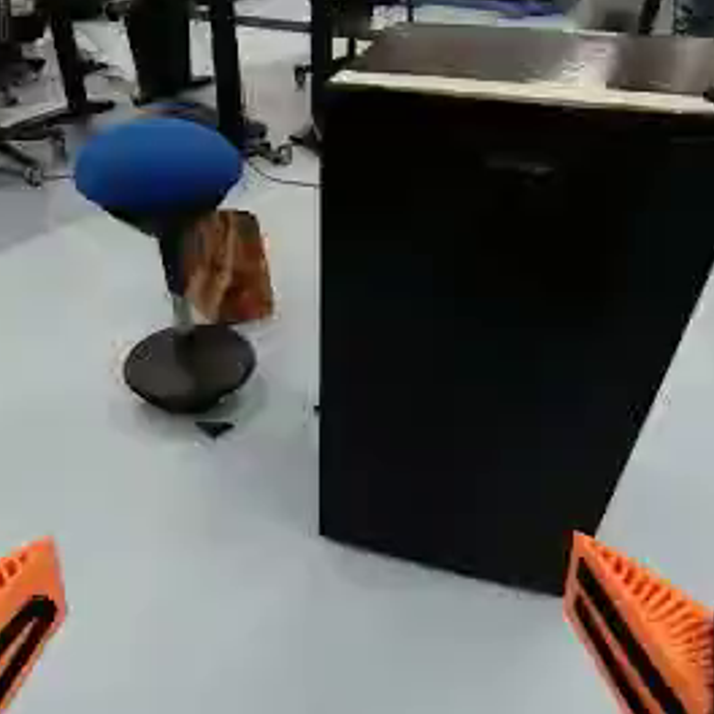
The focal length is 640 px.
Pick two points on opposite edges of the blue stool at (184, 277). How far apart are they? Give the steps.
Real size ≈ 57.5 cm
Edges: (145, 121), (216, 402)
Size in the image = √((216 − 145)² + (402 − 121)²) = 290 px
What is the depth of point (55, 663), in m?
1.016
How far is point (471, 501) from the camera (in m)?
1.027
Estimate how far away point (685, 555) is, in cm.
115.0
